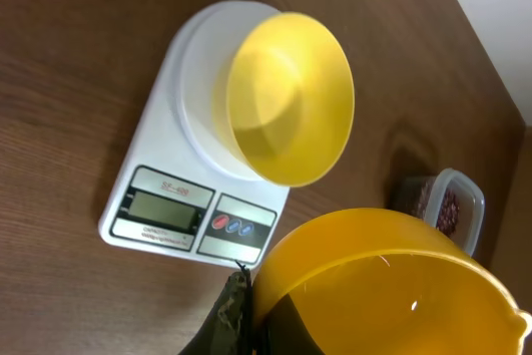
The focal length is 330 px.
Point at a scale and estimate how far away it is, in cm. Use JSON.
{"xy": [193, 210], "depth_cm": 26.3}
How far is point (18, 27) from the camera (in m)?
0.198
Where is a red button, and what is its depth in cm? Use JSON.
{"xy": [219, 221], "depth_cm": 27.9}
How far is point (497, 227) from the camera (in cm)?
77.0
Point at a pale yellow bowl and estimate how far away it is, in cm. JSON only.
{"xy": [285, 112], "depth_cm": 28.0}
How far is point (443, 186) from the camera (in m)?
0.411
